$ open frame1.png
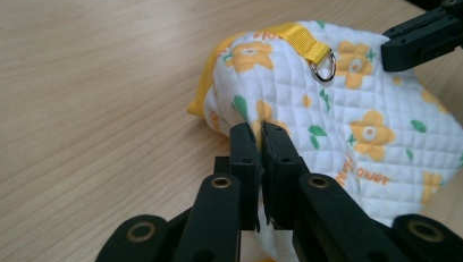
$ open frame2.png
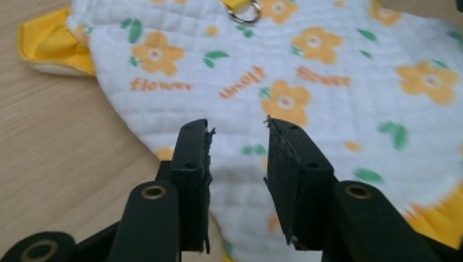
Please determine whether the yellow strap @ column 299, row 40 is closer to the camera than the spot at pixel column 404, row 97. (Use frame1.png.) Yes
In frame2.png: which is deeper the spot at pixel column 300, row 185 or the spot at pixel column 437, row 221 The spot at pixel column 437, row 221
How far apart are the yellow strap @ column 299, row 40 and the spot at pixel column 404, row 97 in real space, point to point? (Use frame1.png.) Around 90 millimetres
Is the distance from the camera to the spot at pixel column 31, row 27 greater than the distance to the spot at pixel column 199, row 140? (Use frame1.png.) Yes
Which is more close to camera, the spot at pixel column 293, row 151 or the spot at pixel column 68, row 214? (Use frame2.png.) The spot at pixel column 293, row 151
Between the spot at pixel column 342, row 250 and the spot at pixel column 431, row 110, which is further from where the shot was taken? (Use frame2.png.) The spot at pixel column 431, row 110
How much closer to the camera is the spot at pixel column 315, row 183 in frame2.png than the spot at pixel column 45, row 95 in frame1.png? 113 millimetres
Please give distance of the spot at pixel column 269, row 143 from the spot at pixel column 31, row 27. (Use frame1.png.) Around 265 millimetres
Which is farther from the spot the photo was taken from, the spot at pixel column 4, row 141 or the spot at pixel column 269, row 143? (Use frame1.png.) The spot at pixel column 4, row 141
